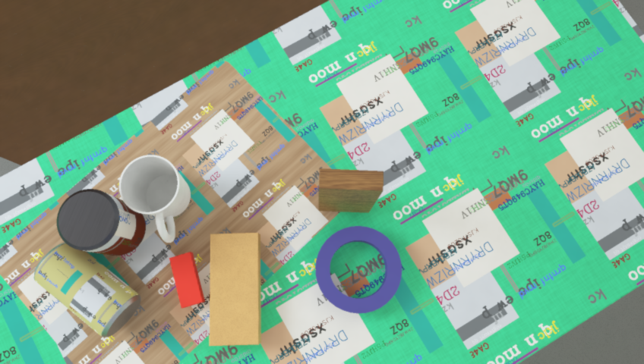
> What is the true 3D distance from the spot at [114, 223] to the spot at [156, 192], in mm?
117
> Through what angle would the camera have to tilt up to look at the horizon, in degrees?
79
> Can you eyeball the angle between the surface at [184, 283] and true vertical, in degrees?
90
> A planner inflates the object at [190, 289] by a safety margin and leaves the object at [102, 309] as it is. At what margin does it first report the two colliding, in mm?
46
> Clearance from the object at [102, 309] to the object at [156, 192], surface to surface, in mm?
75
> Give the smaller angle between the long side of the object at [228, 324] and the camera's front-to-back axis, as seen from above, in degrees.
3
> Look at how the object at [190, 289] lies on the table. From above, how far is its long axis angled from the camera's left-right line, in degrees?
73
